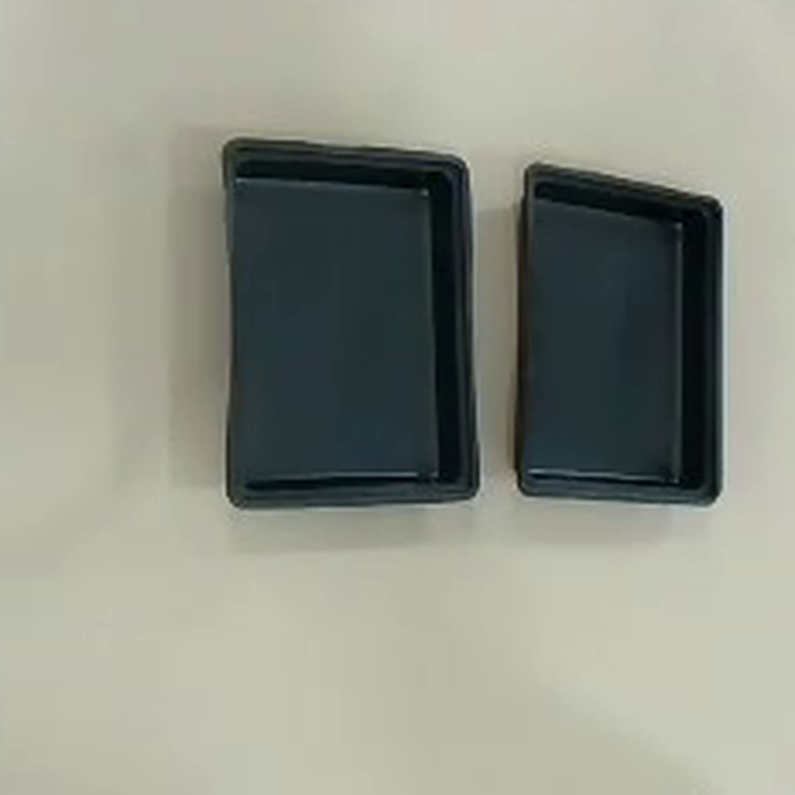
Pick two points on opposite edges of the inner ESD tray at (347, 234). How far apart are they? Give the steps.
True span ~ 12.7 cm
Edges: (236, 324), (469, 321)
Span in pixels = sqrt((469 - 236)**2 + (324 - 321)**2) = 233 px
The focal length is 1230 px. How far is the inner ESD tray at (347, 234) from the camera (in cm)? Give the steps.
Distance = focal length * true span / span in pixels = 1230 * 12.7 / 233 = 67.0 cm
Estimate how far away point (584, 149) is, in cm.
72.0
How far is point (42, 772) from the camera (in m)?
0.604
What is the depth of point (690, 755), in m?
0.765
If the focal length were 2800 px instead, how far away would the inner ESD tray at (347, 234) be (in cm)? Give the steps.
Distance = focal length * true span / span in pixels = 2800 * 12.7 / 233 = 152.6 cm
